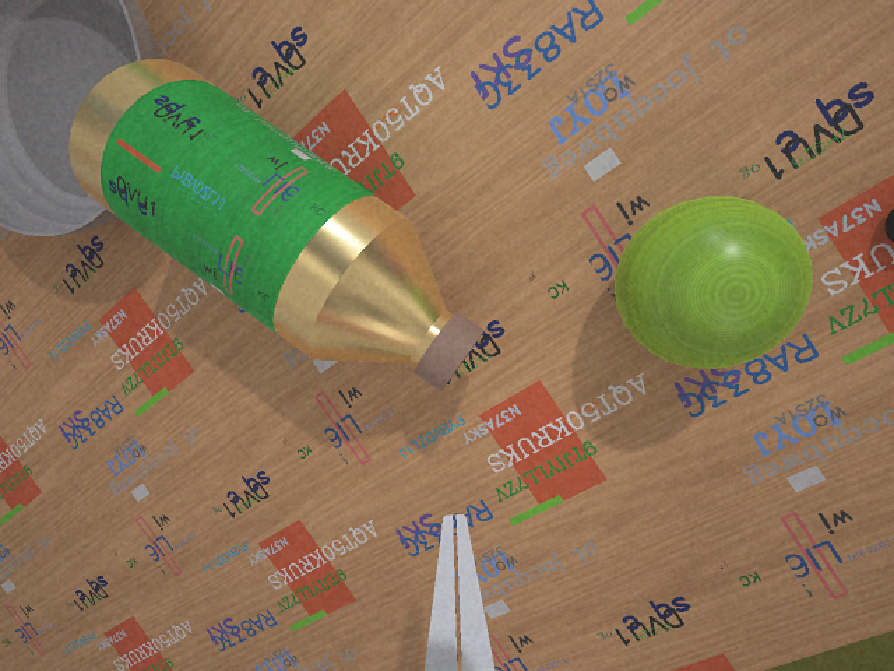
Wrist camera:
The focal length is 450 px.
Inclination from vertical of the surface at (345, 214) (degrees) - 39°
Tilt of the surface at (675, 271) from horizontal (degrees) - 36°
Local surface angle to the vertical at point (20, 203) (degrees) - 35°
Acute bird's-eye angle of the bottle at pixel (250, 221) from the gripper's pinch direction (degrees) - 35°
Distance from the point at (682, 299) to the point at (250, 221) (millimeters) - 141 mm
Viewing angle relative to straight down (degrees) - 17°
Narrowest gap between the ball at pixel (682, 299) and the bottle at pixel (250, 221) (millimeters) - 50 mm
